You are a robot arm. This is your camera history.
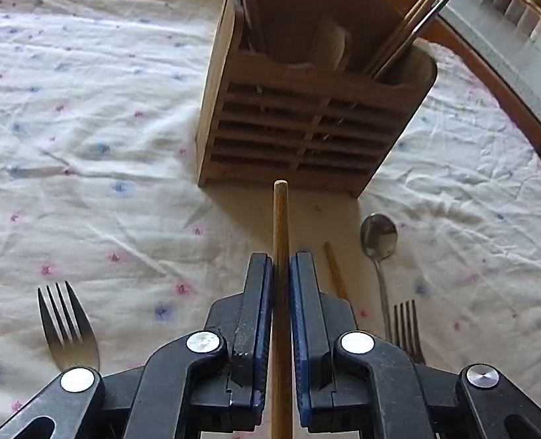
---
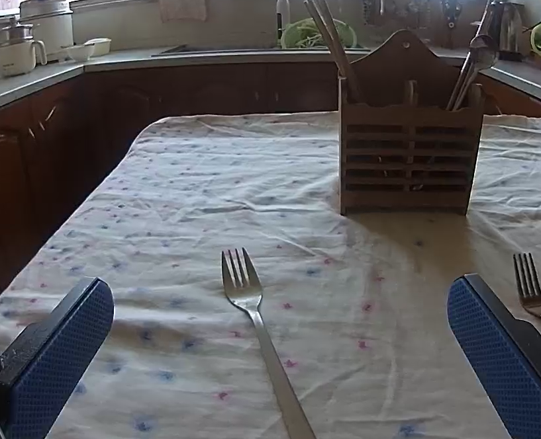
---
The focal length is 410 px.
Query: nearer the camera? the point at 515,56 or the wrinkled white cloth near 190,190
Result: The wrinkled white cloth near 190,190.
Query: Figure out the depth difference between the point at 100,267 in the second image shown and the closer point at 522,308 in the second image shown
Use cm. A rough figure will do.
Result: Approximately 7 cm.
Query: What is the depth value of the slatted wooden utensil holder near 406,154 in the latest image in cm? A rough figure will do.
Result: Approximately 38 cm.
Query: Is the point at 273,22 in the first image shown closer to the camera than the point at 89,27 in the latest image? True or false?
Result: True.
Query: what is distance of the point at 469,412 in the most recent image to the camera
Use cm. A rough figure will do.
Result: Approximately 20 cm.
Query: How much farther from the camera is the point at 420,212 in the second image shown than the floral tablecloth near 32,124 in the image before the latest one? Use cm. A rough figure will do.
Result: 13 cm.
